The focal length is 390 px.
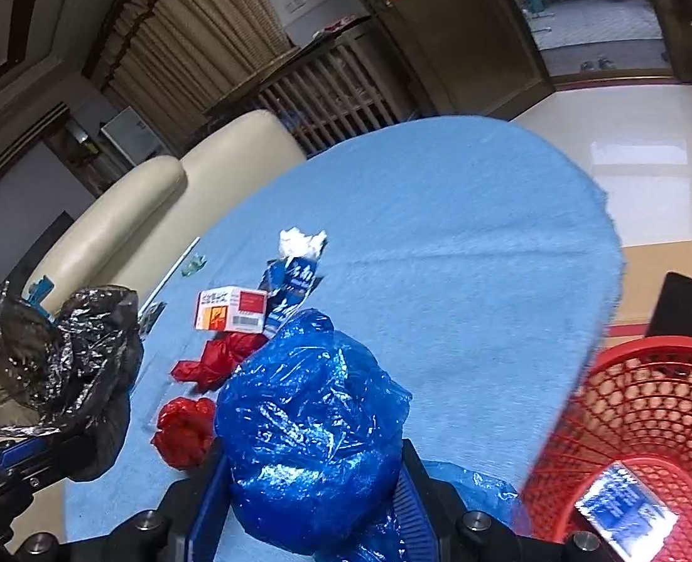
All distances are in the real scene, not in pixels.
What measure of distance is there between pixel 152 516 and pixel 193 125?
434.6cm

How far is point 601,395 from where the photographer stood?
0.237m

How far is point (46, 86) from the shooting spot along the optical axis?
3.137 metres

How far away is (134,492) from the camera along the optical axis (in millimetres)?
315

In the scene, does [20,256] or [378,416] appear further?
[20,256]

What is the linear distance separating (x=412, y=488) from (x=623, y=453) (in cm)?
29.9

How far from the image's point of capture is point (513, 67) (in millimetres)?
1819

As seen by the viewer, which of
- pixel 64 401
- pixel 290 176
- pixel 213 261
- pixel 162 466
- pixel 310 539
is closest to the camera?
pixel 310 539

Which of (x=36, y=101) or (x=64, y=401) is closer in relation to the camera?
(x=64, y=401)

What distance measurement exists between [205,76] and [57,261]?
10.428 ft

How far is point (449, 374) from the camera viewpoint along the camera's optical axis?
0.793 feet

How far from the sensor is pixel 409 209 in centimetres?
43.8

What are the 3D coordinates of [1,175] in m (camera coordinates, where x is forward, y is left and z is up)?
(2.993, 3.817, 1.437)

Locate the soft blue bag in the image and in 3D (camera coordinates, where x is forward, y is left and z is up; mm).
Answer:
[308, 436], at (92, 9, -39)

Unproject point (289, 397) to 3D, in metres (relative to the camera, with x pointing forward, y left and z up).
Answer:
(0.096, 0.015, -0.030)

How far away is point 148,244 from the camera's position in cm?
83.2

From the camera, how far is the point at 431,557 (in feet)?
0.205

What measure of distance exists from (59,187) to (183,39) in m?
2.265
